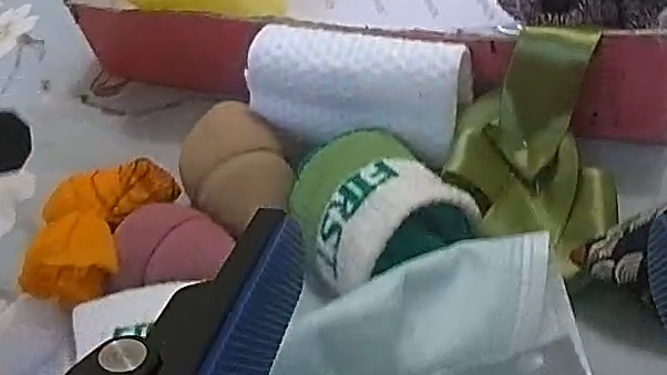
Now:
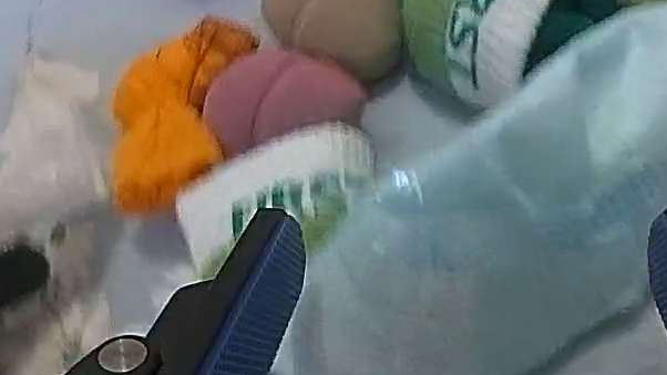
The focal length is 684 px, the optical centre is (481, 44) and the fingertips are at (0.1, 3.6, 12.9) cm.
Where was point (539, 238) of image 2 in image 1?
out of view
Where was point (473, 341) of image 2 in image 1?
out of view
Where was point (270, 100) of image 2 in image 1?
[167, 244]
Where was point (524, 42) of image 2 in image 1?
[375, 250]
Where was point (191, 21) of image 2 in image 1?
[126, 156]
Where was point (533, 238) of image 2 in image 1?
out of view
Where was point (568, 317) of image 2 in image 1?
out of view
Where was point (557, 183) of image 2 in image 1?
out of view
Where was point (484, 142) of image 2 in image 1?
[306, 332]
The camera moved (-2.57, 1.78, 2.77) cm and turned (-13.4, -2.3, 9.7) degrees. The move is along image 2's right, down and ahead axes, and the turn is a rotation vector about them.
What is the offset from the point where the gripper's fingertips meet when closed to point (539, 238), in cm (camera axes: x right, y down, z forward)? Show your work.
In image 1: out of view, so can't triangulate
Depth ≈ 13.3 cm
Right of the camera = (x − centre x) × depth / focal length = (539 − 481) × 13.3 / 684 = 1.1 cm
Down from the camera = (y − centre y) × depth / focal length = (238 − 44) × 13.3 / 684 = 3.8 cm
From the fingertips = (right, down, depth) − fingertips = (1.1, 3.8, 13.3) − (0.1, 3.6, 12.9) = (1.0, 0.2, 0.4) cm
Between the fingers? yes
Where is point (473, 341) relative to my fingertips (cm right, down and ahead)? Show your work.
In image 1: out of view, so can't triangulate
Depth ≈ 13.1 cm
Right of the camera ≈ -0.2 cm
Down from the camera ≈ 6.1 cm
From the fingertips = (right, down, depth) − fingertips = (-0.2, 6.1, 13.1) − (0.1, 3.6, 12.9) = (-0.3, 2.5, 0.2) cm
Between the fingers? no
